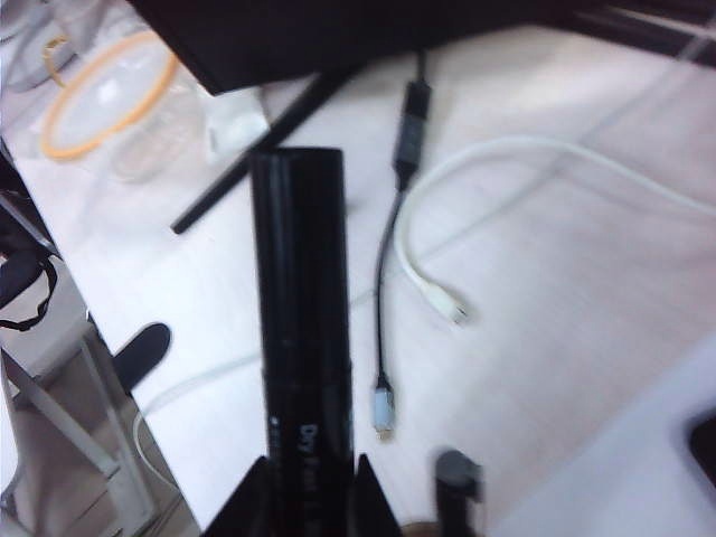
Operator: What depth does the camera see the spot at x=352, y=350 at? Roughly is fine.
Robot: approx. 32 cm
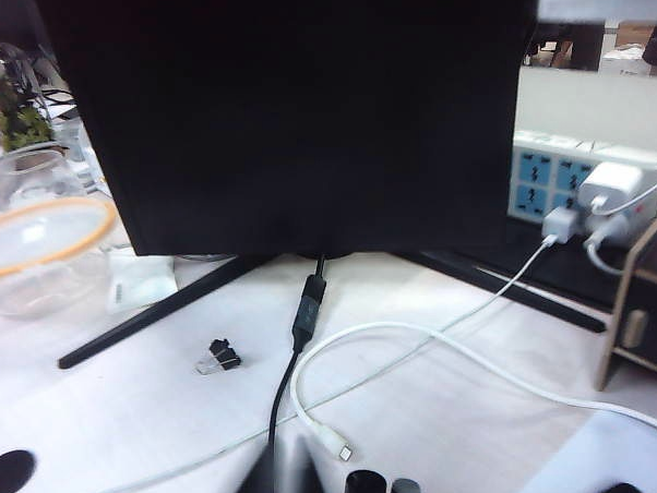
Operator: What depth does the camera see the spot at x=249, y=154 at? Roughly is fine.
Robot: approx. 43 cm
